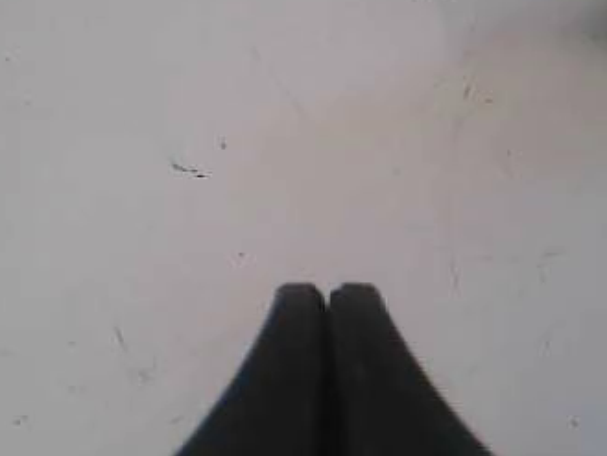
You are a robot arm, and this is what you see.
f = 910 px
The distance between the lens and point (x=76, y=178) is 0.32 m.
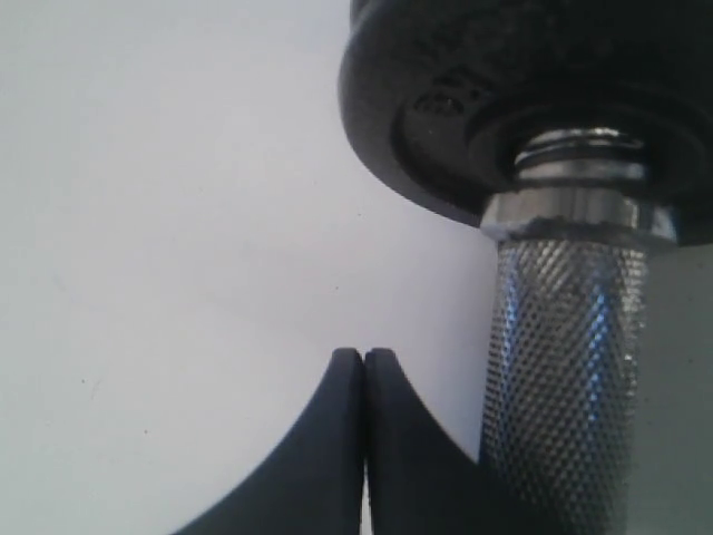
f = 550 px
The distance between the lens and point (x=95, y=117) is 0.23 m.
